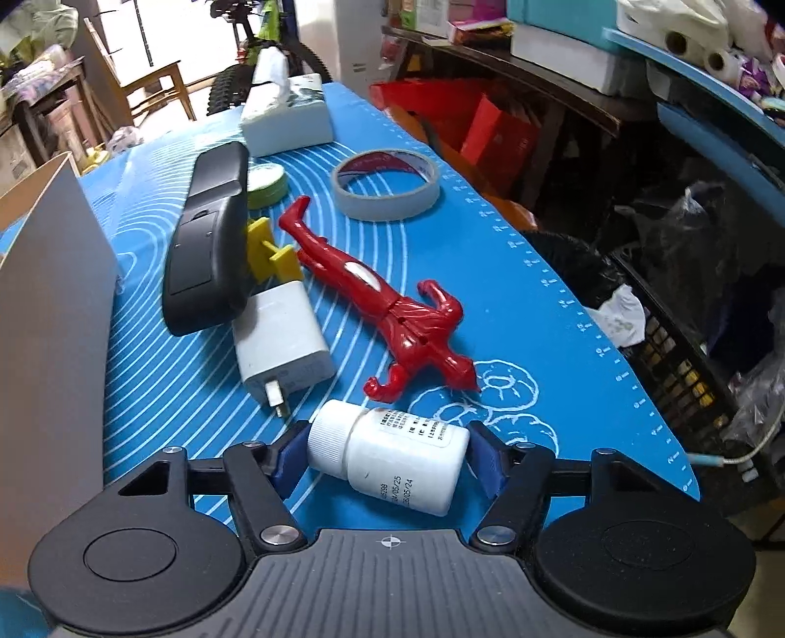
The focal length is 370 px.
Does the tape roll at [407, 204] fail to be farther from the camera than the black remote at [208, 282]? no
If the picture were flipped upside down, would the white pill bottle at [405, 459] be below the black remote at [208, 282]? no
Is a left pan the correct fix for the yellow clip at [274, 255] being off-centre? yes
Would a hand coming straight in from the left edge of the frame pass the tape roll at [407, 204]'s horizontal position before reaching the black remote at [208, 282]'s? no
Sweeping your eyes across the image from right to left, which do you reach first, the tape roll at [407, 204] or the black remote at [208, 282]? the tape roll
